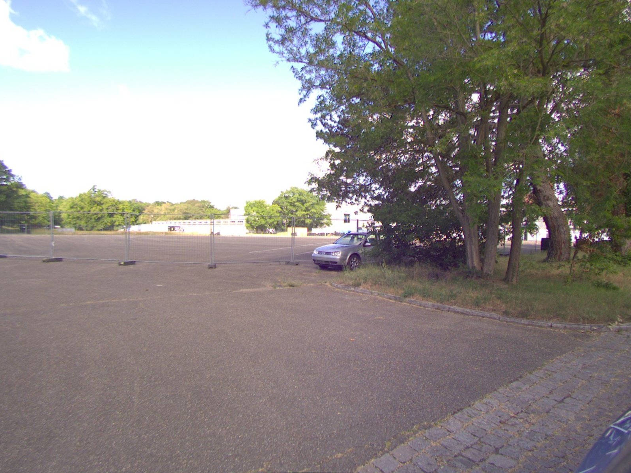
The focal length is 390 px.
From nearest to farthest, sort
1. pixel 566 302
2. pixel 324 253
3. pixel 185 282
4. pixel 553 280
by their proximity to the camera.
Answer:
pixel 566 302
pixel 185 282
pixel 553 280
pixel 324 253

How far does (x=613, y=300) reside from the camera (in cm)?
810

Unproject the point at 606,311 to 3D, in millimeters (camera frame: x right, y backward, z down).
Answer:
(5293, -7238, 1308)

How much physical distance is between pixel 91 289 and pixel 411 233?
26.9 feet

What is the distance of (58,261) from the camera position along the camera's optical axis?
1577 centimetres

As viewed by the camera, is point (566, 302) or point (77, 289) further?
point (77, 289)

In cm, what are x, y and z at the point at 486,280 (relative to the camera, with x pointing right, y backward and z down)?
(424, -982, 105)

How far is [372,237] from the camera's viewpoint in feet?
44.7

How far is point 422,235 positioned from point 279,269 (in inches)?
215

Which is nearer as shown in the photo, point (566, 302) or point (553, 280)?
point (566, 302)

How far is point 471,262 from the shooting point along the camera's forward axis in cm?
1049

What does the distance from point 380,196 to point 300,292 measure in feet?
40.4

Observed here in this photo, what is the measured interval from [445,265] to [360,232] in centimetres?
416

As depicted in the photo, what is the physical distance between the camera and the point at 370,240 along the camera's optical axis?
1363 cm

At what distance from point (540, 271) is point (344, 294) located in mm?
7738

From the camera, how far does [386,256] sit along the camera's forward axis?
12204mm

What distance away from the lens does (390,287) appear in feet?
31.1

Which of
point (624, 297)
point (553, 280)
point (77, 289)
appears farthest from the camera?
point (553, 280)

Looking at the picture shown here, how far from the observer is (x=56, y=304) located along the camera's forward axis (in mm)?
7363

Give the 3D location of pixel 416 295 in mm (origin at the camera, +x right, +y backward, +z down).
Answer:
(2242, -8769, 1250)

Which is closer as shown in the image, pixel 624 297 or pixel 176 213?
pixel 624 297

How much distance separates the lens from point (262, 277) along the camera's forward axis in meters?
12.3

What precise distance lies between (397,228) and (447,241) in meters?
1.46
